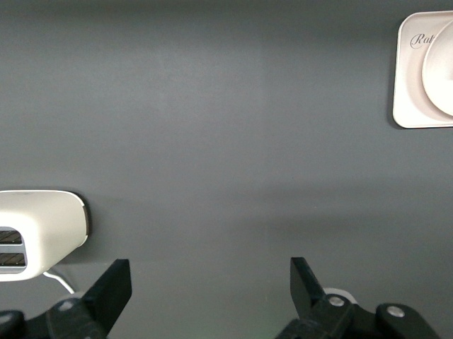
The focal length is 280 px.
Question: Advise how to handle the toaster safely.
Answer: Hold it by its outer sides, keep clear of the slots, and avoid pulling on its cord.

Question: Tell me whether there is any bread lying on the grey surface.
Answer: No, there is no bread lying on the grey surface.

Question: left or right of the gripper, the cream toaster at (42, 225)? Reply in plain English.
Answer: Left, judging by the image.

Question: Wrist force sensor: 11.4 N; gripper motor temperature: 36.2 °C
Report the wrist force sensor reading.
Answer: The wrist force sensor reads 11.4 N.

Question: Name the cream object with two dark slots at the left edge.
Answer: A toaster.

